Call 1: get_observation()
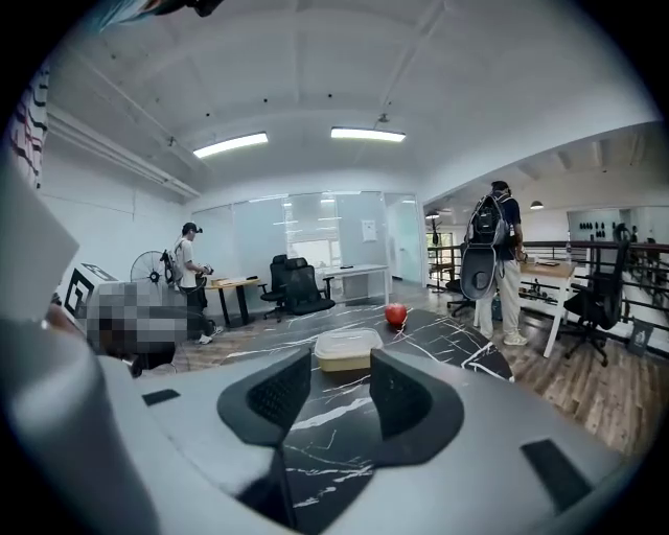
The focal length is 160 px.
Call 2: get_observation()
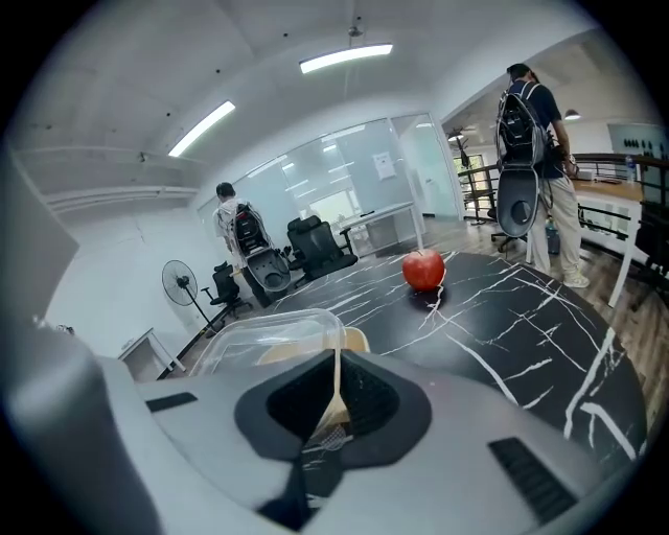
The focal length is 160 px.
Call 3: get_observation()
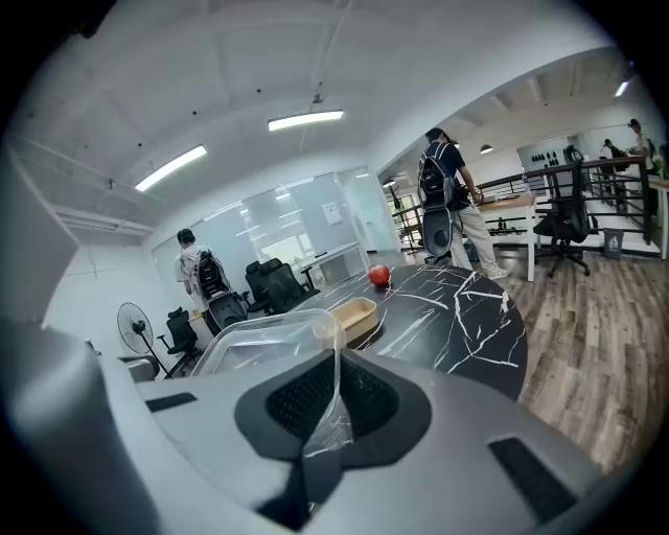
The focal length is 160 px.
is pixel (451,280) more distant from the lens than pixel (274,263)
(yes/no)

No.

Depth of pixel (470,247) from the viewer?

1.9 m.

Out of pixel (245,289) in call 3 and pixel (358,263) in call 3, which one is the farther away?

Pixel (358,263) in call 3.

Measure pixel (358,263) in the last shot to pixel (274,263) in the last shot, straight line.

2.0 m.

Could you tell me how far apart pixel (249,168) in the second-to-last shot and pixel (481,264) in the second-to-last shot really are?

3.7 m.

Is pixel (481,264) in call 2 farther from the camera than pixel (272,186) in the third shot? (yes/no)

No.

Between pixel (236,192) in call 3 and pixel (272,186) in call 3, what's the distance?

0.8 m.

